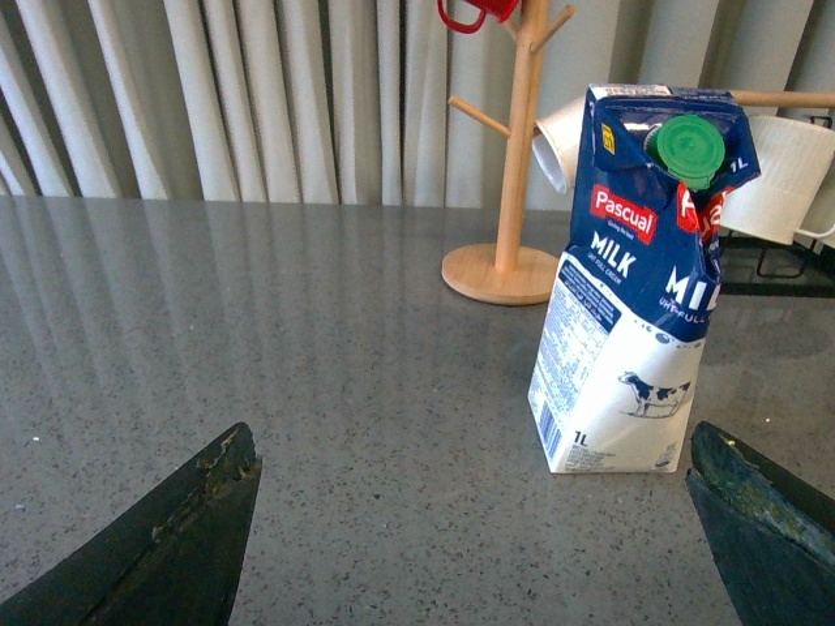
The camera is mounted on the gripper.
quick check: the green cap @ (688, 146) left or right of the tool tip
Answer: right
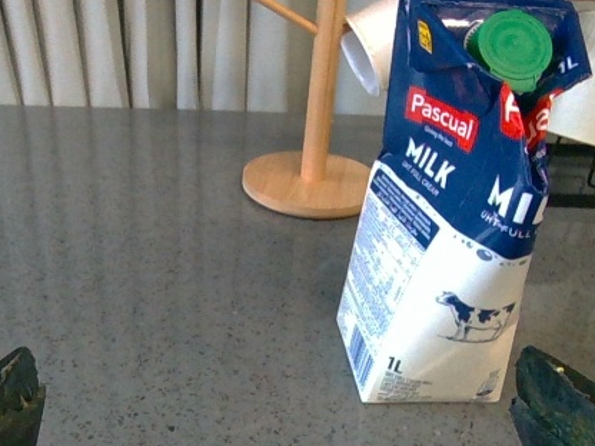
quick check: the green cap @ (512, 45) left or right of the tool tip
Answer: right
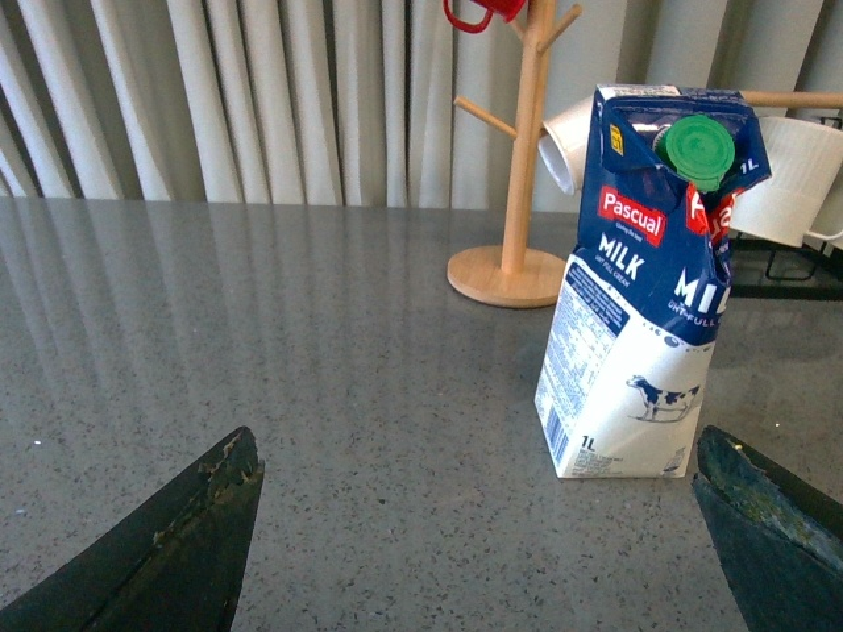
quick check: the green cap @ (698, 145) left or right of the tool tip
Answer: right
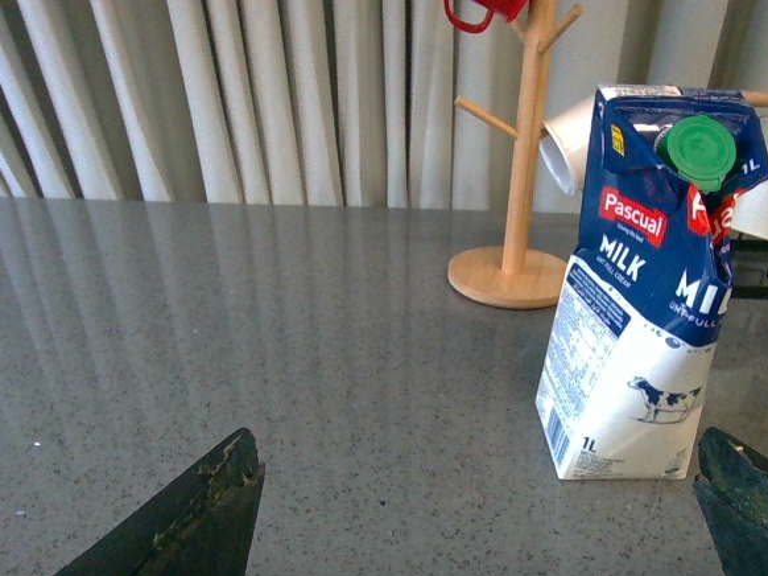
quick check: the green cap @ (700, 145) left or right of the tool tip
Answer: right
